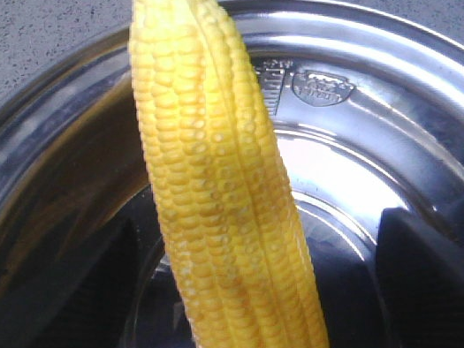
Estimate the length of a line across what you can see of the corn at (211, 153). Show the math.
True size: about 4.4 cm
Edges: (148, 170), (275, 137)
Size in the image = sqrt((275 - 148)^2 + (170 - 137)^2) = 131 px
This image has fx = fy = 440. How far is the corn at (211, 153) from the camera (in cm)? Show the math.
Distance = focal length * true size / size in the image = 440 * 4.4 / 131 = 14.8 cm
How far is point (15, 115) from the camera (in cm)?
15.0
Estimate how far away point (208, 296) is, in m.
0.147
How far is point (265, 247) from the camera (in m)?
0.148
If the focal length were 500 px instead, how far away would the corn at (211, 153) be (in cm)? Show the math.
Distance = focal length * true size / size in the image = 500 * 4.4 / 131 = 16.8 cm
